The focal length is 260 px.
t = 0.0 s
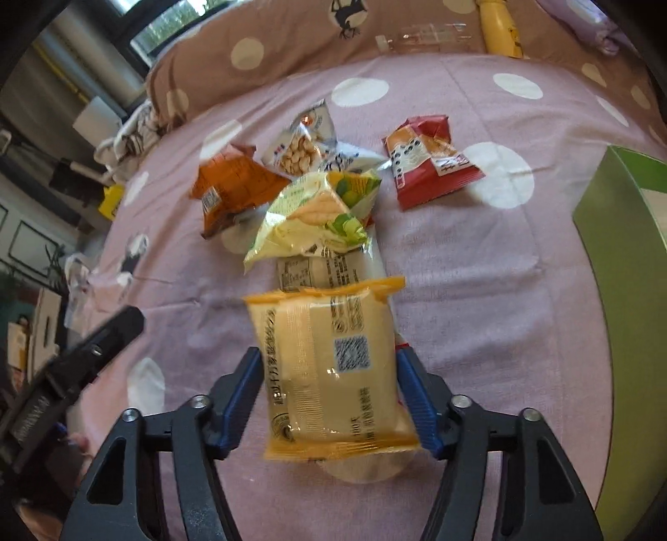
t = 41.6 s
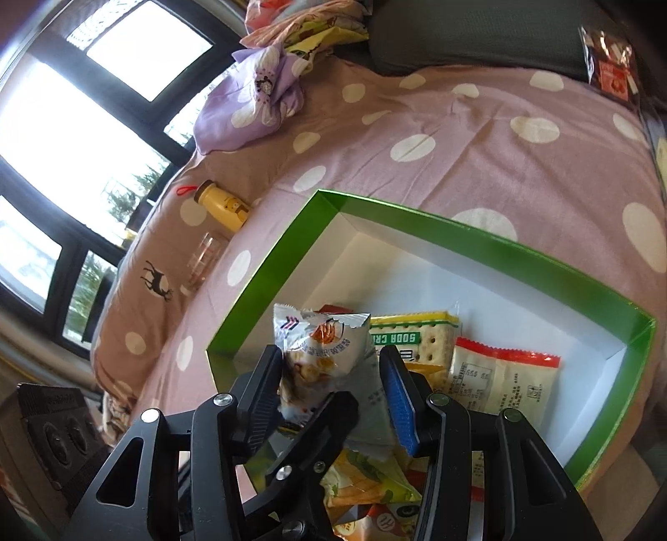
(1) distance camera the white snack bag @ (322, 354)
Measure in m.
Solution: approx. 0.103 meters
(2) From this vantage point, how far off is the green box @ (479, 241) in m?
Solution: approx. 0.116 meters
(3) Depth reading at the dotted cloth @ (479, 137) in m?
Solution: approx. 0.237 meters
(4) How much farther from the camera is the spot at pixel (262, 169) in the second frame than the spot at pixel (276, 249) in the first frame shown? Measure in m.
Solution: 0.376 meters
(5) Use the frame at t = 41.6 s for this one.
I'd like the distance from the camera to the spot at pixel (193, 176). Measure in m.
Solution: approx. 0.497 meters
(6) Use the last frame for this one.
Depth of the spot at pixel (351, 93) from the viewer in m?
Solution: approx. 0.506 meters
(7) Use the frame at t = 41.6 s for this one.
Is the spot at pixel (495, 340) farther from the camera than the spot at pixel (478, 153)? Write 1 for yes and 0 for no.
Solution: 0
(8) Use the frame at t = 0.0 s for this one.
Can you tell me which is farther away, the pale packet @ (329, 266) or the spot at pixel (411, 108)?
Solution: the spot at pixel (411, 108)
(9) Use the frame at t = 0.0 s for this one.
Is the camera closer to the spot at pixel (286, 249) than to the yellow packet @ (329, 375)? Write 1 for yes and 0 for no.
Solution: 0
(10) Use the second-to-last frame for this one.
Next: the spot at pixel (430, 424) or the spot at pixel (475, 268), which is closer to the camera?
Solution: the spot at pixel (430, 424)
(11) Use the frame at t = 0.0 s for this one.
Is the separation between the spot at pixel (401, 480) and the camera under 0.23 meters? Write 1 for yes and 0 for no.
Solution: 1
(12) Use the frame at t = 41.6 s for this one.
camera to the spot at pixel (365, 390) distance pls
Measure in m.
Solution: approx. 0.104 meters
